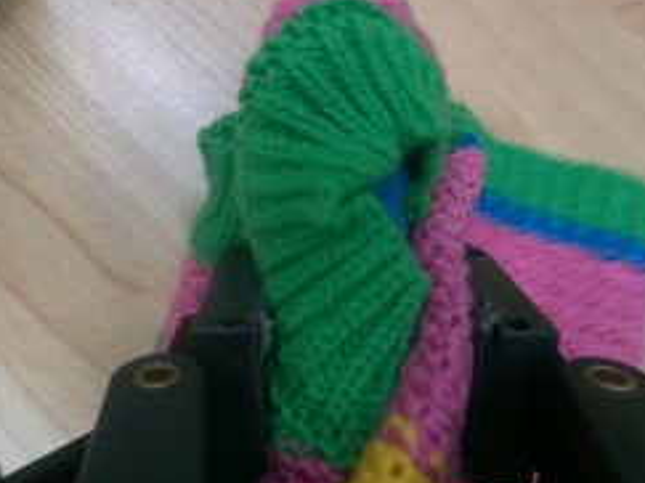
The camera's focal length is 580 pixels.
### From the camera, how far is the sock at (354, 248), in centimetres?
I'd say 7.9 cm.

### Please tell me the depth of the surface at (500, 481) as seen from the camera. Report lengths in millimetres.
Its depth is about 77 mm.

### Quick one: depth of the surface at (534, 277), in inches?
About 4.2 in.

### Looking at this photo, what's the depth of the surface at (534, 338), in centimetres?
Looks like 7.3 cm.

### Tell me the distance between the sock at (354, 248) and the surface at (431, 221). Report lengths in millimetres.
roughly 19 mm

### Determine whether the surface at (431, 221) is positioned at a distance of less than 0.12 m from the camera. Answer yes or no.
Yes

